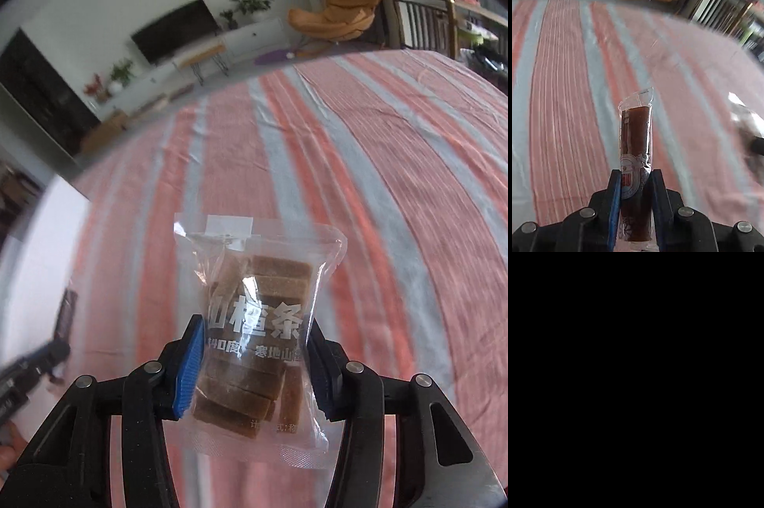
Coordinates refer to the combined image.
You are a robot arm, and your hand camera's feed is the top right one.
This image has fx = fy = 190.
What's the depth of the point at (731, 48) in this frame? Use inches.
27.0
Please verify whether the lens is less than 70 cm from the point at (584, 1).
Yes.
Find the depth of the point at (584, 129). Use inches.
9.4
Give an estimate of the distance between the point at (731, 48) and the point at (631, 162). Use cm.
77.0
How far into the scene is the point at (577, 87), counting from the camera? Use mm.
273
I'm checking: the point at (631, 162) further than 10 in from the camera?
No.
